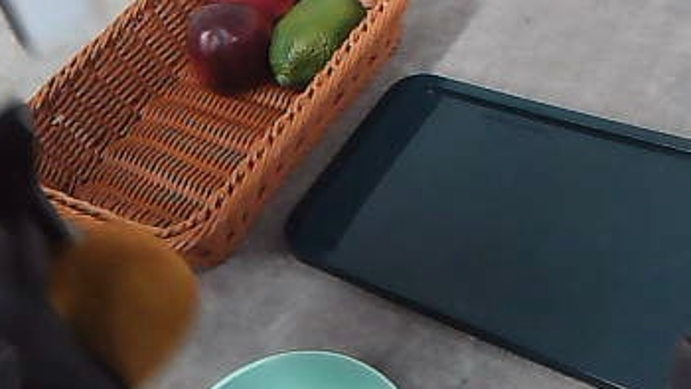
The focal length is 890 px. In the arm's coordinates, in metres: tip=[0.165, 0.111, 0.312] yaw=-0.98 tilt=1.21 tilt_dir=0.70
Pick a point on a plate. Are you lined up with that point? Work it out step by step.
Plate: at (555, 226)
Spot straight below the gripper: below the image
Error right in the image ≈ 0.044 m
Error up in the image ≈ 0.268 m
Image right, in the arm's axes = (cos(yaw), sin(yaw)) = (cos(-0.98), sin(-0.98)) = (0.557, -0.830)
Image up, in the arm's axes = (-sin(yaw), cos(yaw)) = (0.830, 0.557)
Move = error right · image right + error up · image up = 0.044 · (0.557, -0.830) + 0.268 · (0.830, 0.557) = (0.247, 0.113) m
New position = tip + move = (0.165, 0.111) + (0.247, 0.113) = (0.412, 0.224) m
Length of the move = √(0.247² + 0.113²) = 0.272 m
Lined up (within 0.02 m)? 0.272 ≥ 0.02, so no
